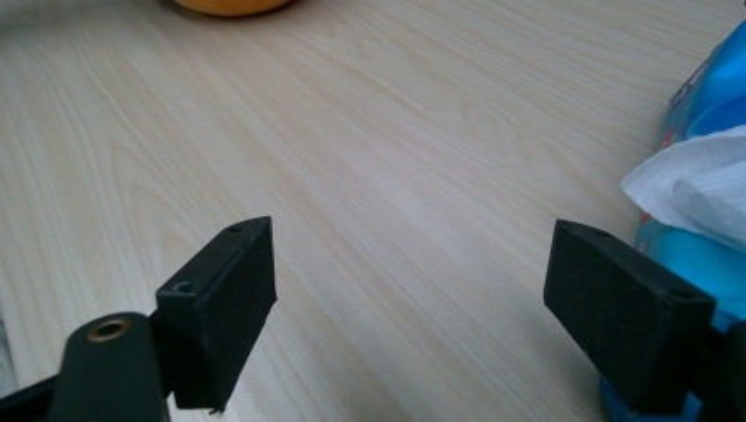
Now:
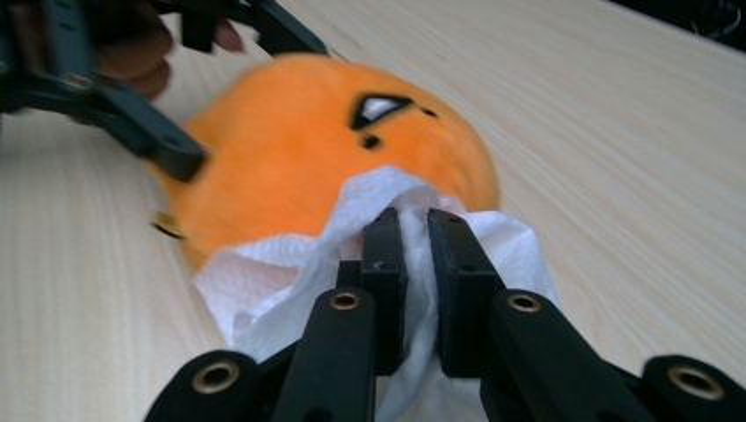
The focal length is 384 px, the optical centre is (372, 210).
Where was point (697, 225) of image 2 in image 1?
[554, 43]
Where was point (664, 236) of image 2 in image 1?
[527, 53]
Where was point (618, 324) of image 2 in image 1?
[484, 107]
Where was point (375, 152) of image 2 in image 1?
out of view
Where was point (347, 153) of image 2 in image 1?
out of view
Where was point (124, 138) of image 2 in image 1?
moved
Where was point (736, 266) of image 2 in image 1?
[579, 64]
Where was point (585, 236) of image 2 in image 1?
[464, 60]
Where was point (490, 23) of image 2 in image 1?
out of view
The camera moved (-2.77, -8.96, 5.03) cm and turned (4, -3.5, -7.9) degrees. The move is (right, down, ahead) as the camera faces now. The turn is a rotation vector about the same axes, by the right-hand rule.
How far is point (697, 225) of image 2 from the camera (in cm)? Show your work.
Same point in image 1: (554, 43)
Lens distortion: small
With the camera's turn undone = (554, 43) rotated by (-4, 3.5, 7.9) degrees = (598, 97)
Parallax in y = 97 - 225 = -128 px
Pixels from centre = 97 - 210 = -113 px
Depth = (focal length * move down - pixels from centre * move ahead) / parallax = (384 * (-8.96) - (-113) * 5.03) / (-128) = (-3440.64 - (-568.39)) / (-128) = -2872.25 / (-128) = 22.4 cm
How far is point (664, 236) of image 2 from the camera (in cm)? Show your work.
Same point in image 1: (527, 53)
Lens distortion: small
With the camera's turn undone = (527, 53) rotated by (-4, 3.5, 7.9) degrees = (569, 104)
Parallax in y = 104 - 236 = -132 px
Pixels from centre = 104 - 210 = -106 px
Depth = (focal length * move down - pixels from centre * move ahead) / parallax = (384 * (-8.96) - (-106) * 5.03) / (-132) = (-3440.64 - (-533.18)) / (-132) = -2907.46 / (-132) = 22.0 cm
